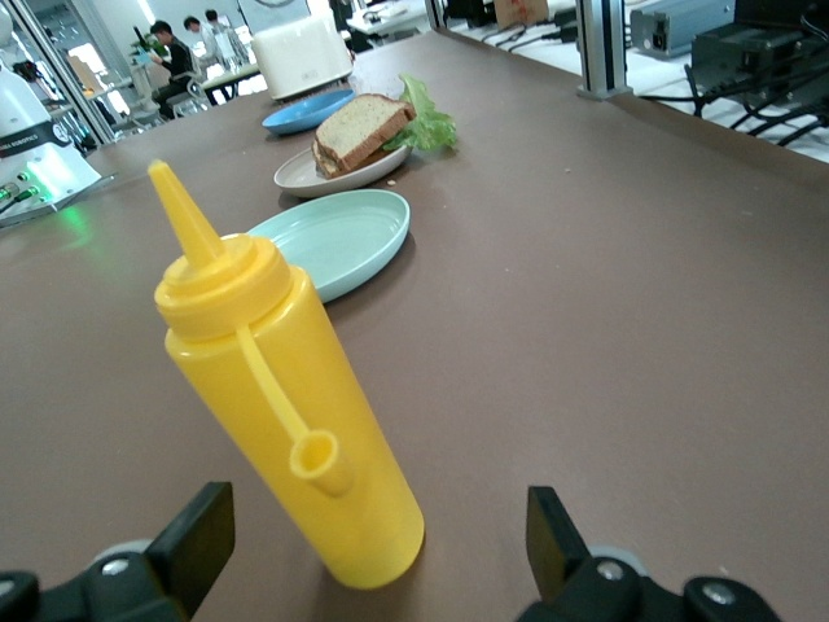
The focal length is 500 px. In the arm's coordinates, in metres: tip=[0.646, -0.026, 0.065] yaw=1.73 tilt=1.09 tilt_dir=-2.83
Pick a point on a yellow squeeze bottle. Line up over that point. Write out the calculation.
Yellow squeeze bottle: at (251, 340)
Spot straight below the gripper: (439, 594)
Gap right in the image ≈ -0.016 m
Gap up in the image ≈ 0.008 m
Image right, in the arm's axes = (cos(yaw), sin(yaw)) = (cos(1.73), sin(1.73)) = (-0.159, 0.987)
Image up, in the arm's axes = (-sin(yaw), cos(yaw)) = (-0.987, -0.159)
Move = gap right × image right + gap up × image up = -0.016 × (-0.159, 0.987) + 0.008 × (-0.987, -0.159) = (-0.005, -0.017) m
Goal = tip + move = (0.646, -0.026) + (-0.005, -0.017) = (0.641, -0.043) m
Distance to move = √((-0.005)² + (-0.017)²) = 0.018 m
Lined up before moving (within 0.02 m)? 0.018 < 0.02, so yes
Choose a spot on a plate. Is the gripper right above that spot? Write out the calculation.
Plate: at (341, 236)
Spot straight below the gripper: (439, 594)
Gap right in the image ≈ -0.078 m
Gap up in the image ≈ 0.345 m
Image right, in the arm's axes = (cos(yaw), sin(yaw)) = (cos(1.73), sin(1.73)) = (-0.159, 0.987)
Image up, in the arm's axes = (-sin(yaw), cos(yaw)) = (-0.987, -0.159)
Move = gap right × image right + gap up × image up = -0.078 × (-0.159, 0.987) + 0.345 × (-0.987, -0.159) = (-0.328, -0.132) m
Goal = tip + move = (0.646, -0.026) + (-0.328, -0.132) = (0.318, -0.158) m
Distance to move = √((-0.328)² + (-0.132)²) = 0.354 m
Lined up (within 0.02 m)? 0.354 ≥ 0.02, so no
